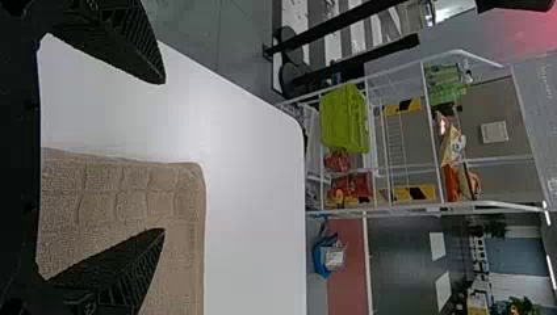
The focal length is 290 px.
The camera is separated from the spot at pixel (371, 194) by 142.5 centimetres.
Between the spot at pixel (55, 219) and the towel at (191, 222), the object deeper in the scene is the towel at (191, 222).
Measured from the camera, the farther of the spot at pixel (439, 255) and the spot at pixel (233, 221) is the spot at pixel (439, 255).
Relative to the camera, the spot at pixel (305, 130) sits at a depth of 192.7 centimetres.
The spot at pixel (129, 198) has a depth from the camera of 26.2 centimetres.
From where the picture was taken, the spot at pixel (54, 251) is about 21.1 centimetres away.
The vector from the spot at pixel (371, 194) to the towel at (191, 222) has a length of 125.0 centimetres.
